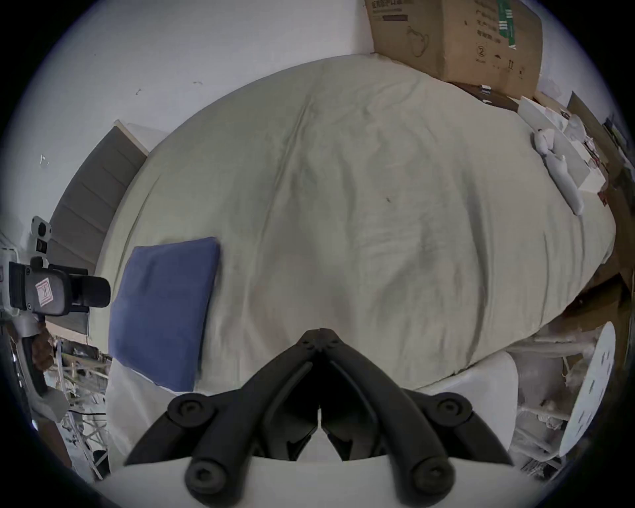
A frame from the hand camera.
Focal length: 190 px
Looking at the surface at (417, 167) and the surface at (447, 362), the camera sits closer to the surface at (447, 362).
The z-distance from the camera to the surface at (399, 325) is 13.7cm.
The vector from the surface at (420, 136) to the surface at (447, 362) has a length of 28.2cm.
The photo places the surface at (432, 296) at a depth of 13.7cm.
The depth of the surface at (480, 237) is 14.1cm.
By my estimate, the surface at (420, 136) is 21.1cm from the camera.
